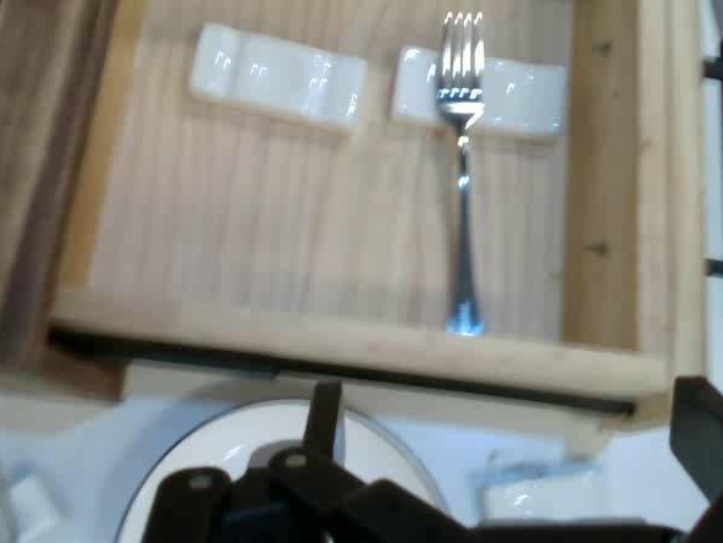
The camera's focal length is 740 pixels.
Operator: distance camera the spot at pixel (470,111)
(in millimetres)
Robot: 451 millimetres.
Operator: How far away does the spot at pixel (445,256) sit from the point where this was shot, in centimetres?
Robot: 44.5 centimetres.
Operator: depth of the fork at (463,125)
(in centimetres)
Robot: 45.4 centimetres.
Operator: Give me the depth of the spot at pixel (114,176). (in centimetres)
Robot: 45.5 centimetres.
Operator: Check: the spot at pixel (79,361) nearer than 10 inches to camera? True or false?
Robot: False.
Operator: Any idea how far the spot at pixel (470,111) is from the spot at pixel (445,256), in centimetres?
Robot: 9.0 centimetres.
